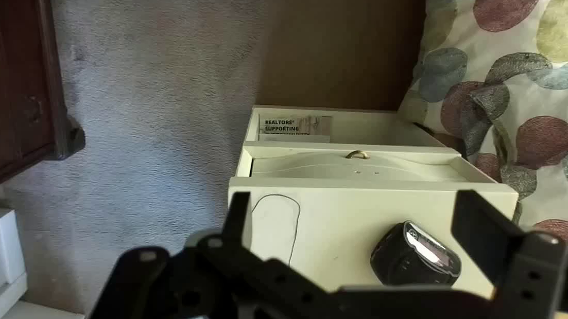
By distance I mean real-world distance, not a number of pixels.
The distance from the spot at pixel 293,220 to the spot at pixel 269,296 is 51.4 cm.
In the real scene, the spot at pixel 122,225 and the spot at pixel 28,150 are separated by 45.9 cm, point to point.
From the camera, the spot at pixel 28,150 is more distant than the spot at pixel 269,296 by 90.7 cm.
The spot at pixel 220,248 sits 11.3 cm from the camera.
